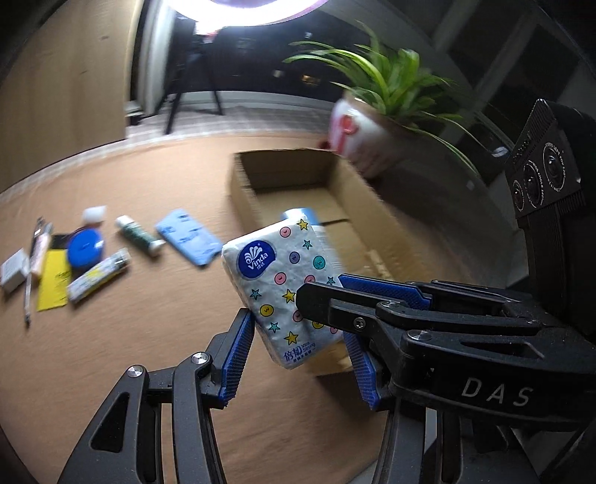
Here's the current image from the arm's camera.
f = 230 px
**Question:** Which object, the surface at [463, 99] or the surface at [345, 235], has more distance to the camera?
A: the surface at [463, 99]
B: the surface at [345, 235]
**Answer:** A

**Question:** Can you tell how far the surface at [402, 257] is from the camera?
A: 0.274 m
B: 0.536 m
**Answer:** A

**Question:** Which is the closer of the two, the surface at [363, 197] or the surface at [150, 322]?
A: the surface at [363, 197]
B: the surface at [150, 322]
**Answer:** B

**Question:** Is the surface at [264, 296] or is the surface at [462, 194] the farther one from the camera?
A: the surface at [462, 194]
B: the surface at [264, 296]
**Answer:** A

